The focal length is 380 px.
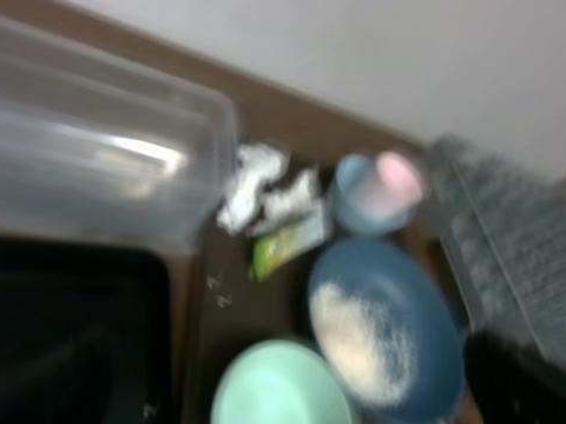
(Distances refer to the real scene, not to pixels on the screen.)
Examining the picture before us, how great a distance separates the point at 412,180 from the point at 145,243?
34.1 centimetres

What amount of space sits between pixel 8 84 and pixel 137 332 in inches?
10.18

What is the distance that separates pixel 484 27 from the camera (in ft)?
2.066

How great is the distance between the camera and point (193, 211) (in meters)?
0.345

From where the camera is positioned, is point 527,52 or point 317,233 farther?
point 527,52

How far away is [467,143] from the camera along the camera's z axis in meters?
0.664

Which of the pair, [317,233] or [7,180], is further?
[317,233]

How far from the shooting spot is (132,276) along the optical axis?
337 millimetres

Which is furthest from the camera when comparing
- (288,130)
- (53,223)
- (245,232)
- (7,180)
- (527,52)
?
(527,52)

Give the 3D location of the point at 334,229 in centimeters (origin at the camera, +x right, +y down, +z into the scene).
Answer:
(6.8, 2.3, 50.5)

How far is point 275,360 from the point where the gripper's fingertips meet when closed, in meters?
0.254

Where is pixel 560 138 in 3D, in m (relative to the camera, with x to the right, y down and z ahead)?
(0.651, -0.173, 0.875)

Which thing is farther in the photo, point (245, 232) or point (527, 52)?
point (527, 52)

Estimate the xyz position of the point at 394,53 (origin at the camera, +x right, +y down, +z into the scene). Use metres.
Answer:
(0.189, -0.269, 0.644)

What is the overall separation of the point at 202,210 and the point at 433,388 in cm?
30.6

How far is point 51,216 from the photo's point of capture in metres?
0.327

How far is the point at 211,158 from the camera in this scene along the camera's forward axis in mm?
386

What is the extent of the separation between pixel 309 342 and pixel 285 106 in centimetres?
39.1

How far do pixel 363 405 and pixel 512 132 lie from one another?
29.04 inches

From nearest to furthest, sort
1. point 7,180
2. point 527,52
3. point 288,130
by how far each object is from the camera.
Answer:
point 7,180, point 288,130, point 527,52

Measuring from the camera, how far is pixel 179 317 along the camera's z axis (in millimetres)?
342

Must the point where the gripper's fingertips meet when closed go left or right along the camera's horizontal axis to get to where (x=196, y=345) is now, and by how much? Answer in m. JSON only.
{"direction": "left", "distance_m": 0.076}

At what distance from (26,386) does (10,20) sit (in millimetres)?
549

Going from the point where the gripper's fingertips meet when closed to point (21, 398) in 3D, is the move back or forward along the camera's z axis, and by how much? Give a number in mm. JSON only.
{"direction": "back", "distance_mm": 33}

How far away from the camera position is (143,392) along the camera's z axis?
0.957ft

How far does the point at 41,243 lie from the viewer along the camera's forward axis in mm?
286

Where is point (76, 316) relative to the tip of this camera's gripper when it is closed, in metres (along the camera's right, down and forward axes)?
(-0.164, 0.048, 0.208)
